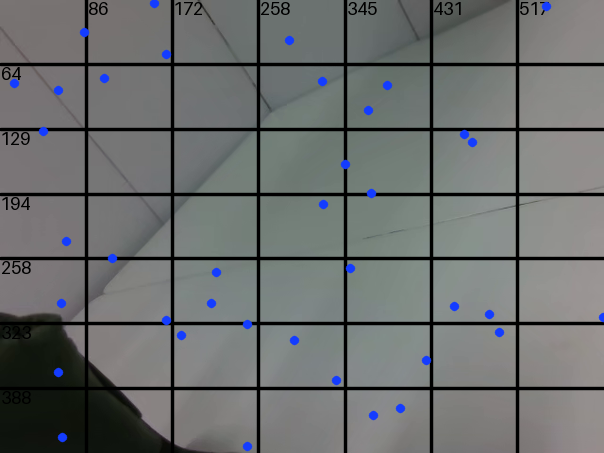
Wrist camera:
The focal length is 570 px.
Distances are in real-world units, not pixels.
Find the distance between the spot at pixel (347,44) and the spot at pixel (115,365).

around 75.3 cm

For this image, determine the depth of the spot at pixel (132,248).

around 103.1 cm

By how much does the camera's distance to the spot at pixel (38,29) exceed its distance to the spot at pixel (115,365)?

around 28.1 cm

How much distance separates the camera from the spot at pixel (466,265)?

around 43.4 cm

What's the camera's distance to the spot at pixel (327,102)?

around 109.2 cm

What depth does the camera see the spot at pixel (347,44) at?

around 112.2 cm

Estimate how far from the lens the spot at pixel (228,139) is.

around 122.0 cm

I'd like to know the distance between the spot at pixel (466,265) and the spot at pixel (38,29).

around 83.7 cm

